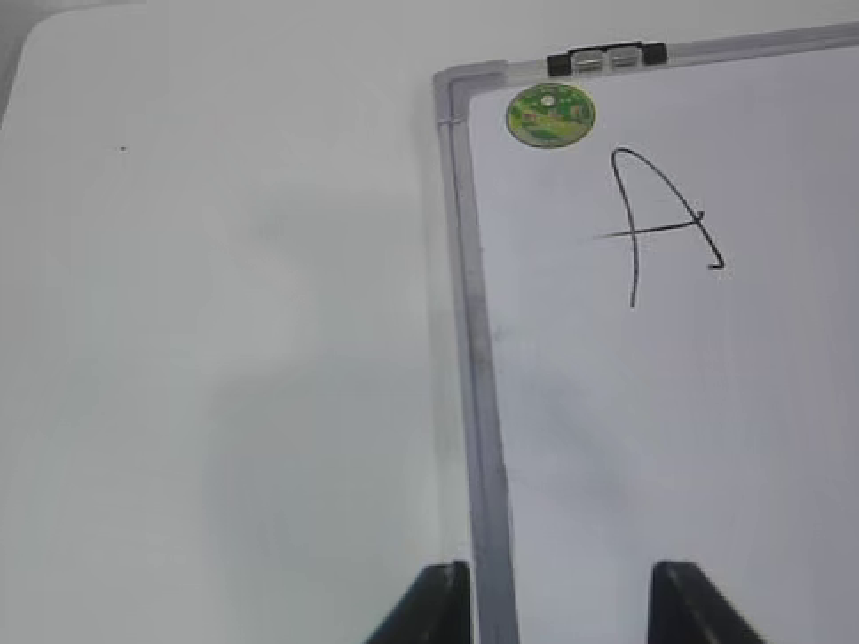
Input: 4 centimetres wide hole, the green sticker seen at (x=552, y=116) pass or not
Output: no
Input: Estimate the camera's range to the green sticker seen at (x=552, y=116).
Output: 55.4 centimetres
